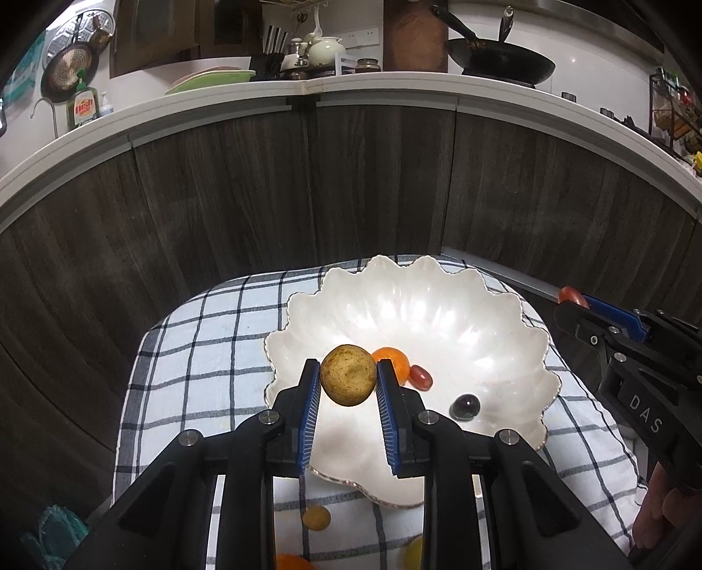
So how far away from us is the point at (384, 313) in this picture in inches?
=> 13.4in
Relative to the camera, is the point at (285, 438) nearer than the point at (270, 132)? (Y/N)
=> Y
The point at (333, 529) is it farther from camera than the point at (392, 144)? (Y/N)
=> N
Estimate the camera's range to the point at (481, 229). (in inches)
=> 20.3in
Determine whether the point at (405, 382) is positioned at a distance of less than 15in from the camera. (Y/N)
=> Y
